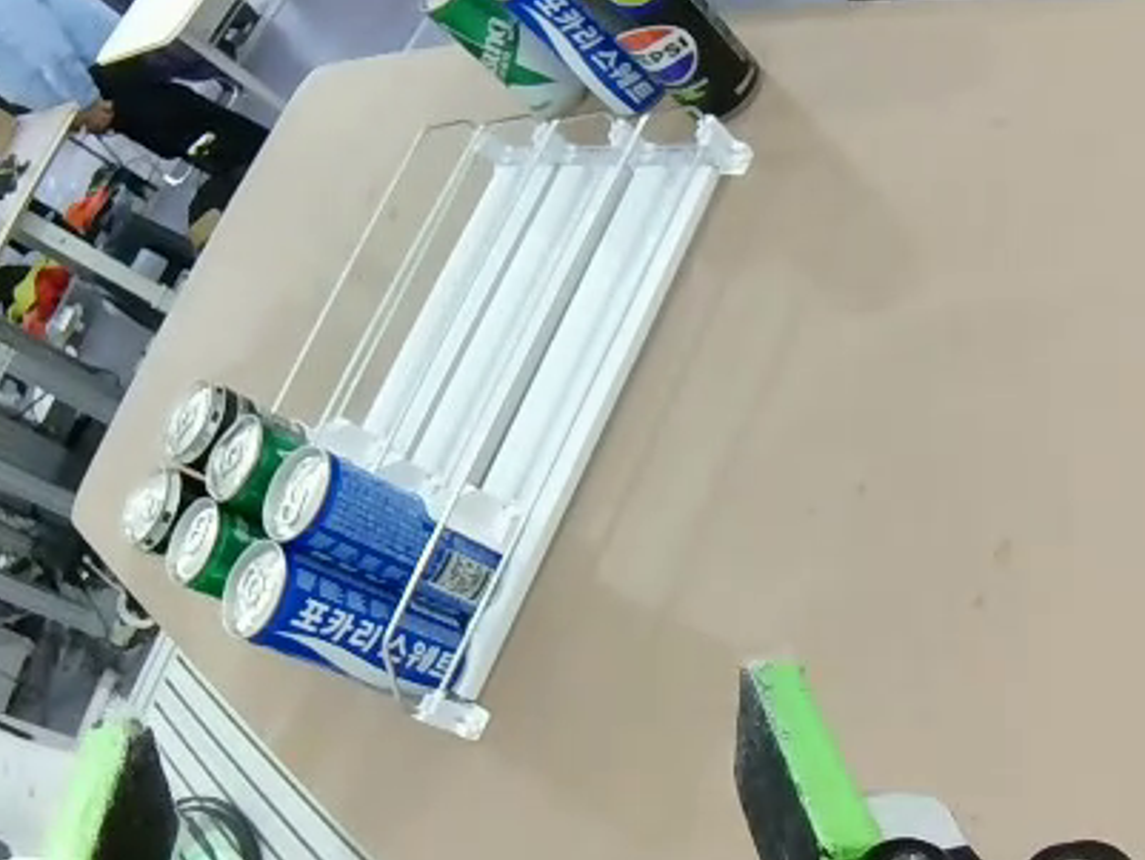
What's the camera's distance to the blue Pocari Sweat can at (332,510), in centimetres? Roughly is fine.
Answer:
50 cm
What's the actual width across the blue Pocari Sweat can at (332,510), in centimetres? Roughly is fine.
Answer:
5 cm
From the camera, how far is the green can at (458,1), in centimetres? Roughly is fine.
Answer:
68 cm
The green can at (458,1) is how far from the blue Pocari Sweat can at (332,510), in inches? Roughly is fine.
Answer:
15 in
